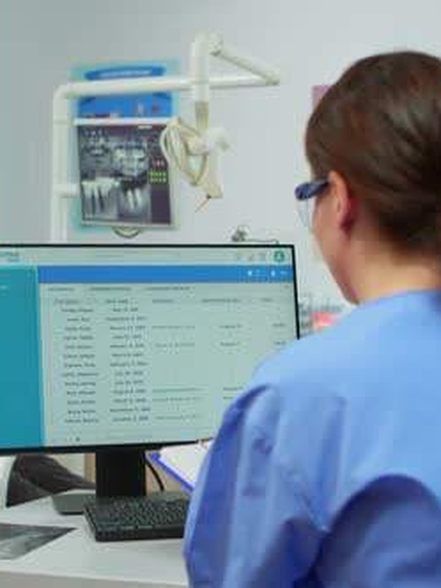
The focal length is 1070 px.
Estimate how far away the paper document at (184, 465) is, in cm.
143.7
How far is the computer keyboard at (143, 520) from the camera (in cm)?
142.5
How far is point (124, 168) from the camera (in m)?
2.135
